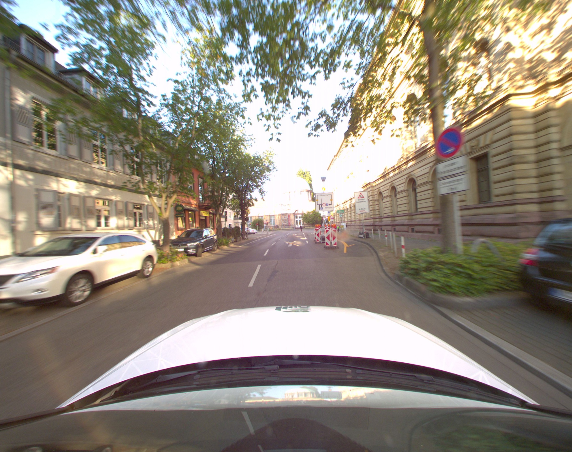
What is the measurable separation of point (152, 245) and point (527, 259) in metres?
10.4

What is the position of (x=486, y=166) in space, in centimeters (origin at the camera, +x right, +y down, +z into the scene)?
(869, -255, 946)

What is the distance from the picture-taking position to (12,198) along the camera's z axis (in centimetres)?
827

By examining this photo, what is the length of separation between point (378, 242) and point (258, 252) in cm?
798

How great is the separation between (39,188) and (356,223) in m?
34.0

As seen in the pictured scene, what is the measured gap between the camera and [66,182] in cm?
1020

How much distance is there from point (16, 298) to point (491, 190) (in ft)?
49.6

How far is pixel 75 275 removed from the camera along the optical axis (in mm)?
5190

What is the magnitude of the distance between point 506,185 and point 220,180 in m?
19.5

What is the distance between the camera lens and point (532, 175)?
26.0 feet

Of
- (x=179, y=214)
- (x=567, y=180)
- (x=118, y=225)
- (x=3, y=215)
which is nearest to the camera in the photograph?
(x=567, y=180)

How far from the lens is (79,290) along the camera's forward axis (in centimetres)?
527

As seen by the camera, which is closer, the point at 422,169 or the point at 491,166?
the point at 491,166

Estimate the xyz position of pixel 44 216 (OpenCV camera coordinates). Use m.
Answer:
(-10.52, -0.34, 9.19)

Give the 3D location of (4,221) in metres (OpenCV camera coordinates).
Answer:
(-10.68, -0.14, 7.99)

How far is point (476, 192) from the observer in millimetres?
10038

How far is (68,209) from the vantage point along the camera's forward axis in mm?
10235

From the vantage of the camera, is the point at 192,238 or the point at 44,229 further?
the point at 192,238

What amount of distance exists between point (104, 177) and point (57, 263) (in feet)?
32.2

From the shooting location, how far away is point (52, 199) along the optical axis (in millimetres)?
9378

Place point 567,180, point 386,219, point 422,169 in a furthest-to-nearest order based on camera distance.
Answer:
point 386,219 > point 422,169 > point 567,180

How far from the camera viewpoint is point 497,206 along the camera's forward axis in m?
8.64

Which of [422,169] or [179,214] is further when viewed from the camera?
[179,214]
